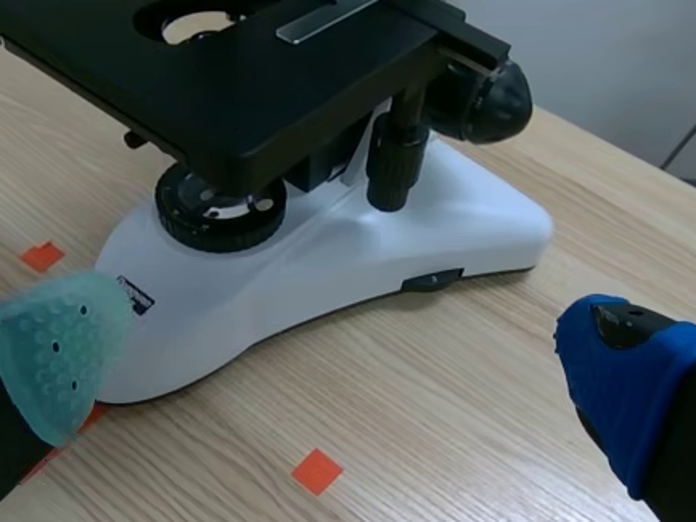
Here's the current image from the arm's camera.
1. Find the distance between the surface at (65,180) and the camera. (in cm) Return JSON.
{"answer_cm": 43.7}
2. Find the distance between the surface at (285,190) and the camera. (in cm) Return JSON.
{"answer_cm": 33.4}
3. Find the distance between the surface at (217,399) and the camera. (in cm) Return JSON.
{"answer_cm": 34.2}
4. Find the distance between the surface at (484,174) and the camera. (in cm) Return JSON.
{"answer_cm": 40.8}
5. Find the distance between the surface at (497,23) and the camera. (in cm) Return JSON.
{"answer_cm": 136.6}
